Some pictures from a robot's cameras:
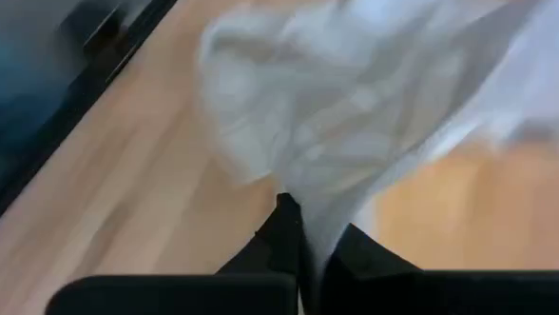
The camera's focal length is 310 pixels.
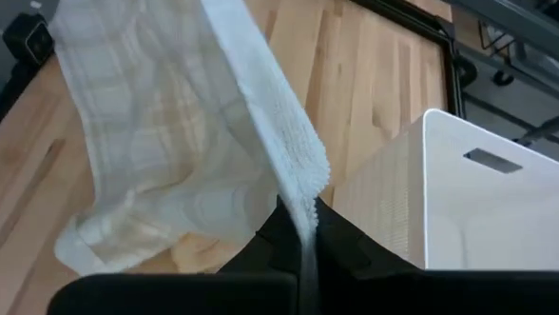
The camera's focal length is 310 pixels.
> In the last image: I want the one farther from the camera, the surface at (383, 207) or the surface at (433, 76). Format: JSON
{"estimate": "surface at (433, 76)"}
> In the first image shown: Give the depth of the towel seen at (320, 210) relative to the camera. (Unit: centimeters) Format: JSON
{"estimate_cm": 9.1}
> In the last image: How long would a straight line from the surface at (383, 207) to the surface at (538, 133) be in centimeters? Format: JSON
{"estimate_cm": 202.6}
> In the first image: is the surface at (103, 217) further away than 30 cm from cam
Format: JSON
{"estimate": false}
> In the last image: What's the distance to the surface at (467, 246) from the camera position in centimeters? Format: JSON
{"estimate_cm": 52.1}
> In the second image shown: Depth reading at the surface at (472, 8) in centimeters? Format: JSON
{"estimate_cm": 112.4}
